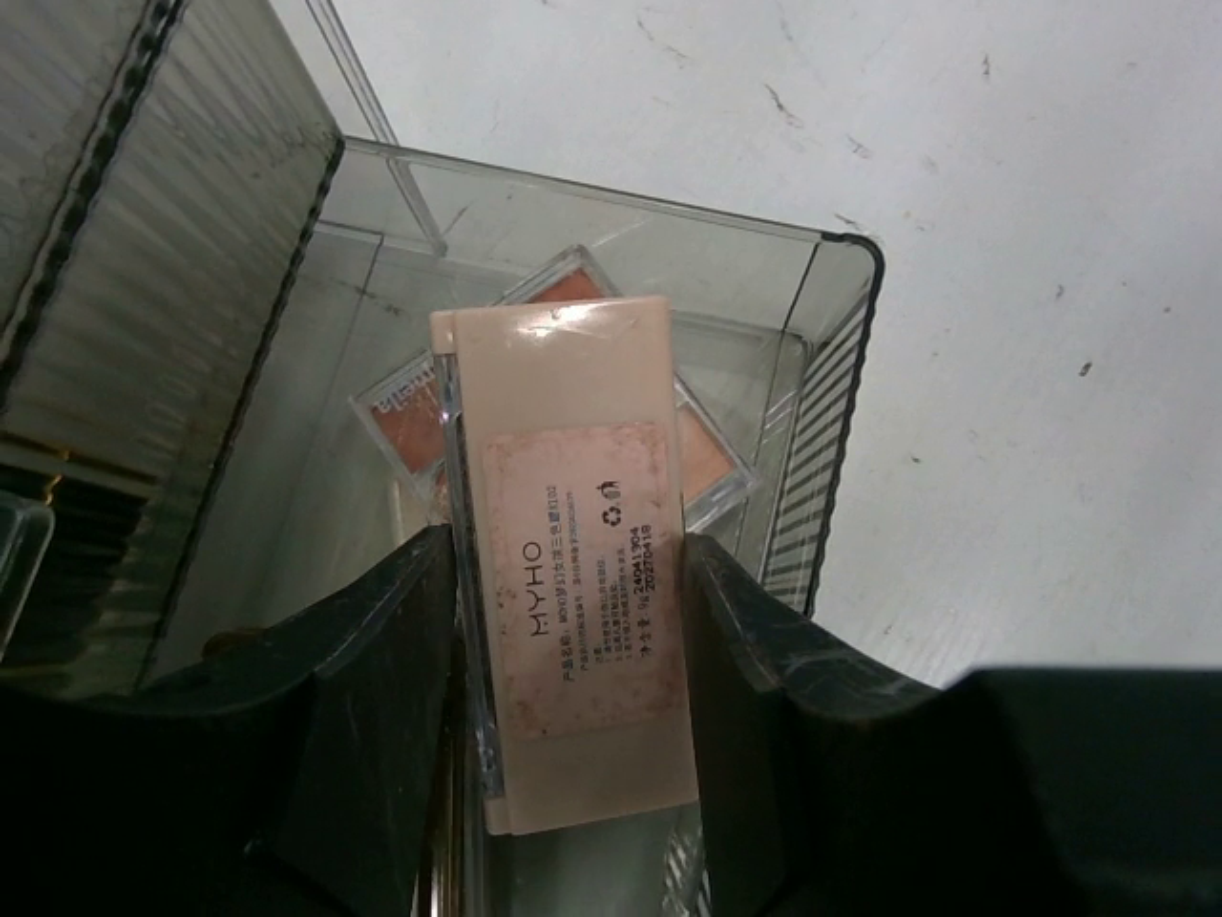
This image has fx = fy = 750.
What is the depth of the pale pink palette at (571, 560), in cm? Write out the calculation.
Actual size: about 10.1 cm
Opposite edges: (548, 301), (596, 821)
Apparent size = sqrt((596 - 548)^2 + (821 - 301)^2) = 522 px
Depth = focal length * actual size / apparent size = 750 * 10.1 / 522 = 14.5 cm
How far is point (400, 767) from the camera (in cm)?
10.3
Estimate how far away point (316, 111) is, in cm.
13.5
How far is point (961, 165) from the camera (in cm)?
20.5
